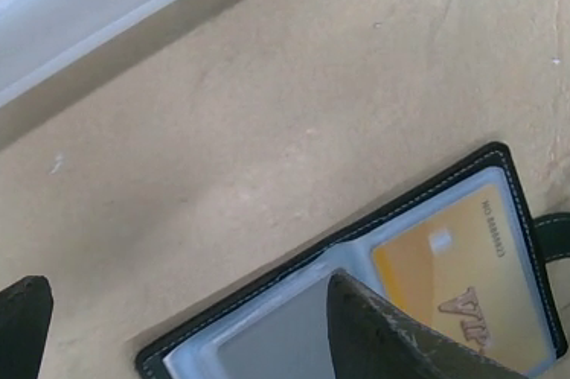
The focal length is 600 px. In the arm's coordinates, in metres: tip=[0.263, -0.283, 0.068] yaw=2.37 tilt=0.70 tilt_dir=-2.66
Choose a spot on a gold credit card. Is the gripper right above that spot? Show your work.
Gold credit card: at (453, 271)
Where the gripper would land: (152, 237)
Offset right in the image ≈ 0.112 m
Offset up in the image ≈ -0.018 m
Image right, in the arm's axes = (cos(yaw), sin(yaw)) = (cos(2.37), sin(2.37)) = (-0.717, 0.697)
Image up, in the arm's axes = (-sin(yaw), cos(yaw)) = (-0.697, -0.717)
Move = offset right · image right + offset up · image up = 0.112 · (-0.717, 0.697) + (-0.018) · (-0.697, -0.717) = (-0.068, 0.091) m
New position = tip + move = (0.263, -0.283) + (-0.068, 0.091) = (0.195, -0.192) m
Distance to move = √((-0.068)² + 0.091²) = 0.114 m
Lined up (within 0.02 m)? 0.114 ≥ 0.02, so no
